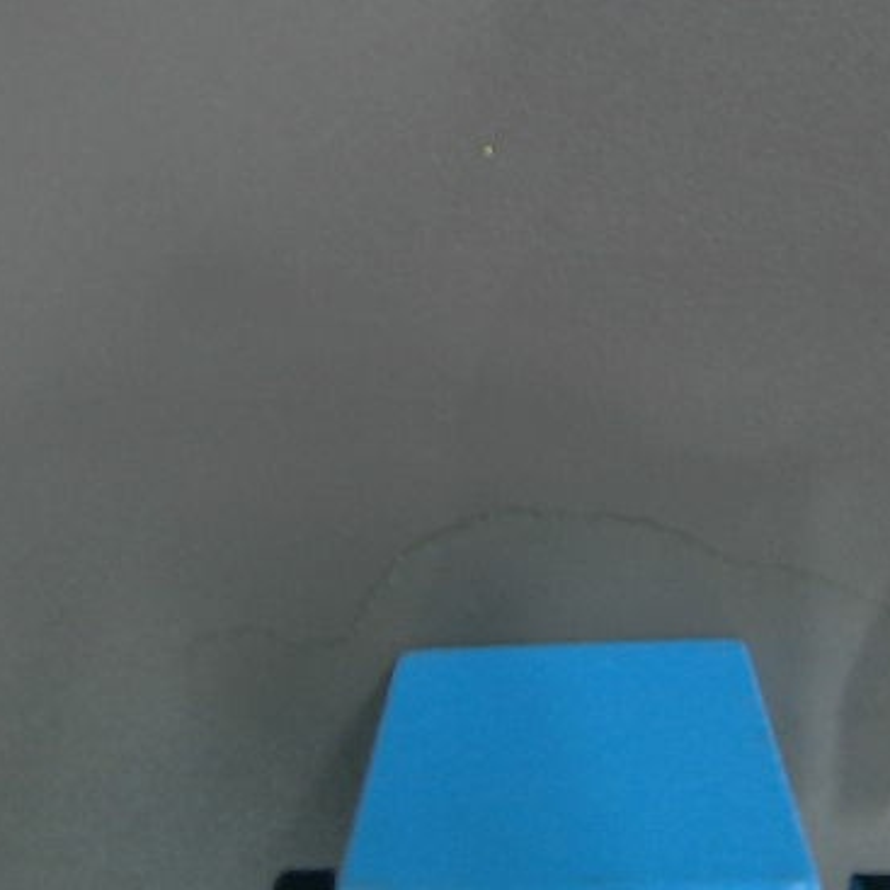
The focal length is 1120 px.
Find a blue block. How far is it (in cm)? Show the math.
Location: (556, 767)
Edges: (372, 765), (779, 765)
Size in the image = 779 − 372 = 407 px
Physical size ≈ 4.9 cm
Distance from the camera = focal length × physical size ÷ size in the image = 1120 × 4.9 ÷ 407 = 13.5 cm
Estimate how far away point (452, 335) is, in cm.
15.6
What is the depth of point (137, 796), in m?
0.175
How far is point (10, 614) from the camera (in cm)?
17.0
